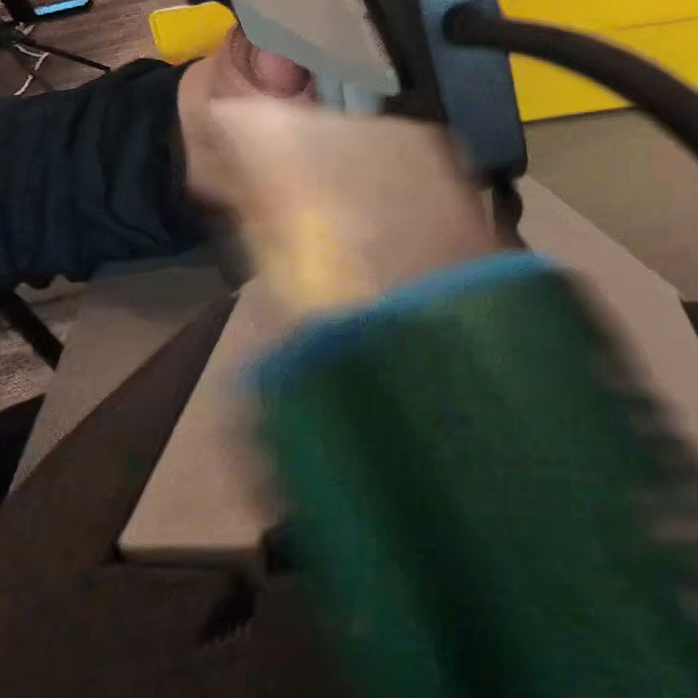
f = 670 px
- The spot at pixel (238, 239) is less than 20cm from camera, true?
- No
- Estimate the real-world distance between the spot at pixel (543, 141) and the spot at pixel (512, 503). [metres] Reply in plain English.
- The Euclidean distance from the spot at pixel (543, 141) to the spot at pixel (512, 503) measures 0.320m.
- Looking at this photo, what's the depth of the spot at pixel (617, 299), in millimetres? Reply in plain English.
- From the lens, the spot at pixel (617, 299) is about 90mm away.
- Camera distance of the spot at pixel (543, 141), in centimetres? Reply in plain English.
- The depth of the spot at pixel (543, 141) is 33.9cm.
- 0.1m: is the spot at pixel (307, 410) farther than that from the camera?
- No
